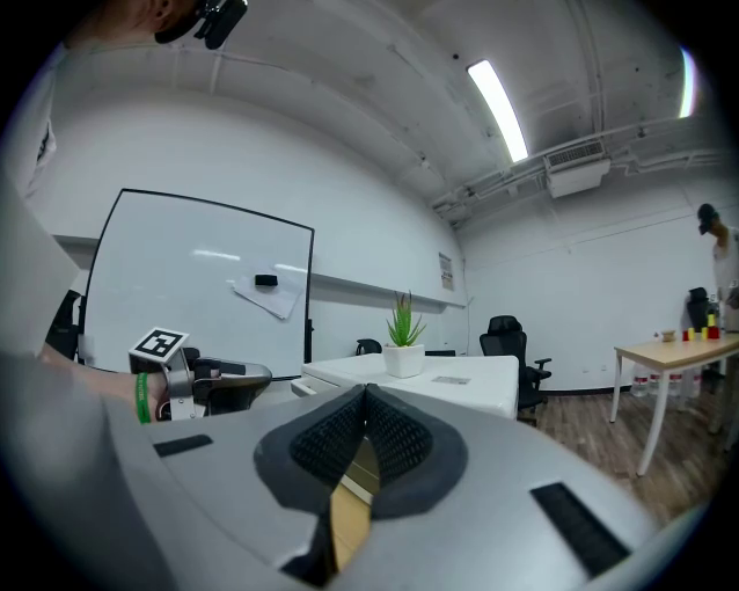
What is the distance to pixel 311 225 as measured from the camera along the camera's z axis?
3.915ft

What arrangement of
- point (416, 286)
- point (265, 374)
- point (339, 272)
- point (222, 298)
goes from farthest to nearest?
point (416, 286)
point (339, 272)
point (222, 298)
point (265, 374)

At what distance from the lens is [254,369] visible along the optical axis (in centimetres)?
19.3

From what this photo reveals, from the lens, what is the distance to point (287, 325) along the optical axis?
0.852 metres

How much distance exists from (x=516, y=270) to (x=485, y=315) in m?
0.852

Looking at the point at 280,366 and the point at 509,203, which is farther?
the point at 509,203

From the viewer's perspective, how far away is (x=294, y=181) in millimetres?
1153

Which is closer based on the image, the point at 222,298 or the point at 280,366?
the point at 222,298

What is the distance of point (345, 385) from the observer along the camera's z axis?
0.271 m

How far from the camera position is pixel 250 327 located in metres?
0.733

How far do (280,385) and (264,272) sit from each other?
723 mm

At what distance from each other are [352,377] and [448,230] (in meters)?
3.207

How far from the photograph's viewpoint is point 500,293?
2.356 metres

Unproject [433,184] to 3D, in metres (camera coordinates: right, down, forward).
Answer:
(0.913, -1.579, 2.177)

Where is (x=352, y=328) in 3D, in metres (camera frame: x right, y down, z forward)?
(-0.140, 0.276, 1.441)

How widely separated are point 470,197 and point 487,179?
481 mm

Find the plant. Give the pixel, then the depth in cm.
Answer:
[404, 338], 26.5 cm

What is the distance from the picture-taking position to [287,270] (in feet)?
2.929
